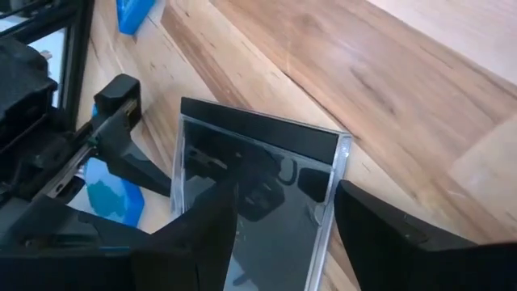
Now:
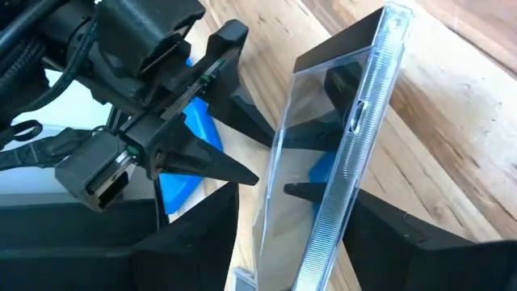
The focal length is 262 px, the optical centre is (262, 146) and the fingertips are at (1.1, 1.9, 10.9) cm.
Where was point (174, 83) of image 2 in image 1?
[40, 160]
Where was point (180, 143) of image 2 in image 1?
[56, 223]
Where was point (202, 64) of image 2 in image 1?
[84, 128]
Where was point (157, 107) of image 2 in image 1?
[24, 188]
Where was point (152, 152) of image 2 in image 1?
[12, 247]
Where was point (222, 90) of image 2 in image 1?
[111, 150]
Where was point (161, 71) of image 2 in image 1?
[24, 150]
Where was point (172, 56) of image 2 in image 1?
[41, 128]
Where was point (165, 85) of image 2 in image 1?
[32, 163]
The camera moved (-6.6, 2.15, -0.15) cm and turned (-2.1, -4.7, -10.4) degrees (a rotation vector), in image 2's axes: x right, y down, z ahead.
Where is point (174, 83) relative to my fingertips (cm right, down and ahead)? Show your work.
Same point in image 1: (40, 160)
Lens distortion: small
With the camera's turn undone = (40, 160) rotated by (2.1, 4.7, 10.4) degrees = (76, 114)
Parallax in x = 76 - 174 = -98 px
Pixels from centre = 76 - 262 = -186 px
Depth = (focal length * move right - pixels from centre * move ahead) / parallax = (262 * (-6.6) - (-186) * (-0.15)) / (-98) = (-1729.2 - 27.9) / (-98) = -1757.1 / (-98) = 17.9 cm
Right of the camera = (x - centre x) * depth / focal length = (174 - 262) * 17.9 / 262 = -6.0 cm
Down from the camera = (y - centre y) * depth / focal length = (83 - 146) * 17.9 / 262 = -4.3 cm
From the fingertips = (right, down, depth) - fingertips = (-6.0, -4.3, 17.9) - (1.1, 1.9, 10.9) = (-7.1, -6.2, 7.0) cm
Would the fingertips close on that exact spot? no
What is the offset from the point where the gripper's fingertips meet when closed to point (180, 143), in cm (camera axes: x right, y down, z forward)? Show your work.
Same point in image 1: (56, 223)
Lens distortion: small
With the camera's turn undone = (56, 223) rotated by (2.1, 4.7, 10.4) degrees = (81, 175)
Parallax in x = 81 - 180 = -99 px
Pixels from centre = 81 - 262 = -181 px
Depth = (focal length * move right - pixels from centre * move ahead) / parallax = (262 * (-6.6) - (-181) * (-0.15)) / (-99) = (-1729.2 - 27.15) / (-99) = -1756.35 / (-99) = 17.7 cm
Right of the camera = (x - centre x) * depth / focal length = (180 - 262) * 17.7 / 262 = -5.5 cm
Down from the camera = (y - centre y) * depth / focal length = (143 - 146) * 17.7 / 262 = -0.2 cm
From the fingertips = (right, down, depth) - fingertips = (-5.5, -0.2, 17.7) - (1.1, 1.9, 10.9) = (-6.6, -2.1, 6.8) cm
Would the fingertips close on that exact spot? no
